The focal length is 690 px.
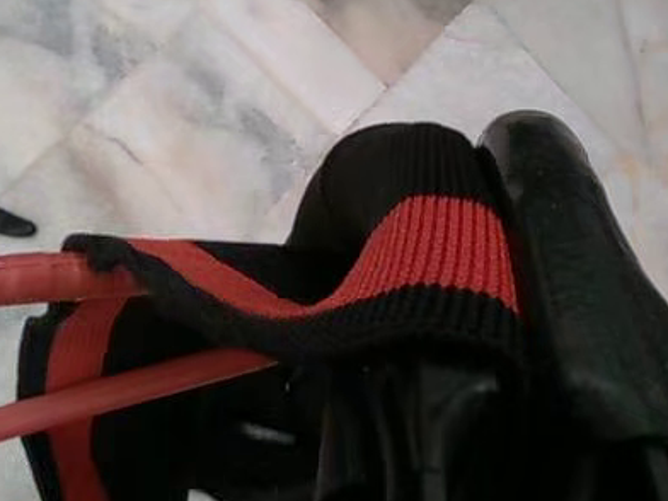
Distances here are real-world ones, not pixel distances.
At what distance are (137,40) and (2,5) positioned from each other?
19.1cm

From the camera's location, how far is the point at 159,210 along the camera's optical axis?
2.872ft

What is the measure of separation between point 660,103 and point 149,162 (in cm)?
73.2

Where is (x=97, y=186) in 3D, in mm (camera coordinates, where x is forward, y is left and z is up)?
(882, 294, 82)

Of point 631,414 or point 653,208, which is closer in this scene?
point 631,414

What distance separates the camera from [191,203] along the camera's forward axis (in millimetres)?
880

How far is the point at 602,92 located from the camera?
3.193 feet

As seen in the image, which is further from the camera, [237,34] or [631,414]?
[237,34]

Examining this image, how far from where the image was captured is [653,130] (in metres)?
0.958

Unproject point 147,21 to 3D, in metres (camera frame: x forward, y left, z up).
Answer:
(0.967, 0.261, 0.323)

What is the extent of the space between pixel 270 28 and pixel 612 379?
959 millimetres

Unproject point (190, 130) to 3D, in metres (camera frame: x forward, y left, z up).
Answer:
(0.914, 0.188, 0.160)

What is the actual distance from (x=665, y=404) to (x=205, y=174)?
2.769ft

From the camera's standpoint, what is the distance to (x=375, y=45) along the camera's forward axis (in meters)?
0.975

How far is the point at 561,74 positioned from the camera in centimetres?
98.0

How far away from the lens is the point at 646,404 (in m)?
0.083

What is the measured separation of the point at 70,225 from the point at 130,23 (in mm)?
306

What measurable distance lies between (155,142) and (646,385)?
2.882ft

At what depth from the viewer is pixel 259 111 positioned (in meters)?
0.928

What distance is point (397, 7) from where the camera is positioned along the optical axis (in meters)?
1.002
